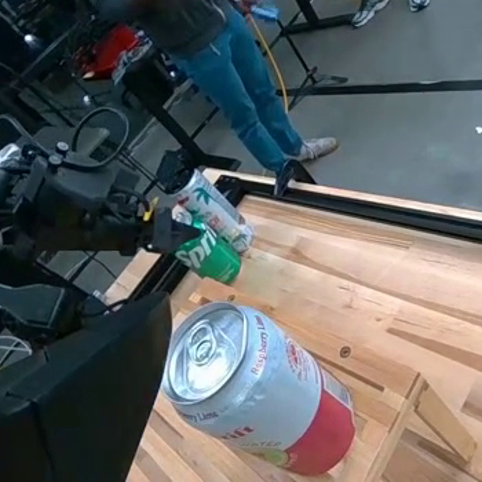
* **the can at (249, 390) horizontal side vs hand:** Left
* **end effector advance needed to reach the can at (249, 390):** 3 inches
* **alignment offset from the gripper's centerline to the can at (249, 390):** Left 1 inch, down 3 inches
